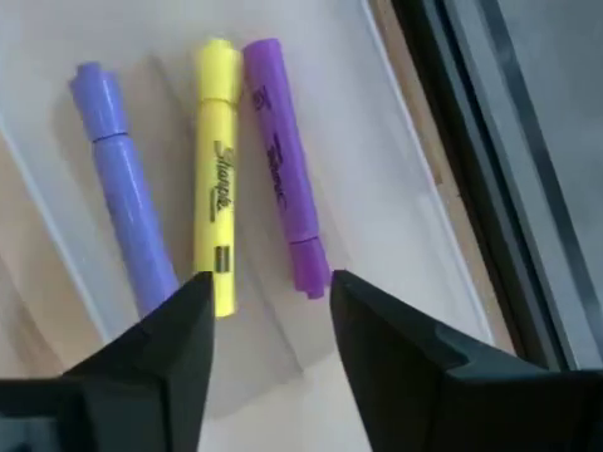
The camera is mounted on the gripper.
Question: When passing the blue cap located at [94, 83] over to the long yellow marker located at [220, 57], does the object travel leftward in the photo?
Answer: No.

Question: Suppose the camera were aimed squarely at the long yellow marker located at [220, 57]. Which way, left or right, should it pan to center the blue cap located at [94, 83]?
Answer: Left.

